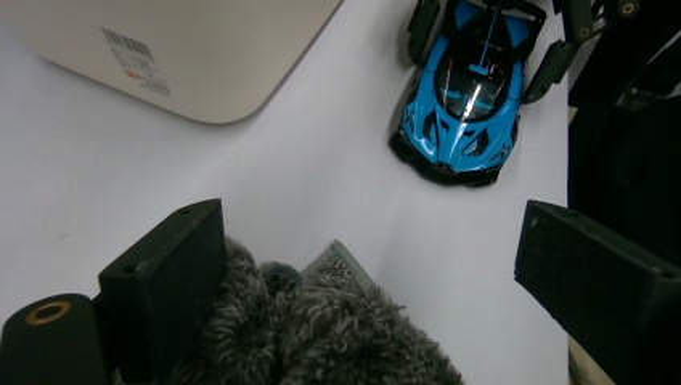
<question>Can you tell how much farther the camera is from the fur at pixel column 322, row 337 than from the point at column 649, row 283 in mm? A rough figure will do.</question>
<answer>28 millimetres</answer>
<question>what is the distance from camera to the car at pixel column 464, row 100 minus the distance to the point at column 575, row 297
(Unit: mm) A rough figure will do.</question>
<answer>130 millimetres</answer>
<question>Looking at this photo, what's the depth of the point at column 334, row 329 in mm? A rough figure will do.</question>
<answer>90 millimetres</answer>
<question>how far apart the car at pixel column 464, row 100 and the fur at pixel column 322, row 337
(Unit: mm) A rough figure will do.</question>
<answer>170 millimetres</answer>
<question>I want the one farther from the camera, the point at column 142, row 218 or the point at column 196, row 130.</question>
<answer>the point at column 196, row 130</answer>
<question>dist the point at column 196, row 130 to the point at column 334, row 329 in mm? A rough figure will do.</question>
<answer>166 millimetres</answer>
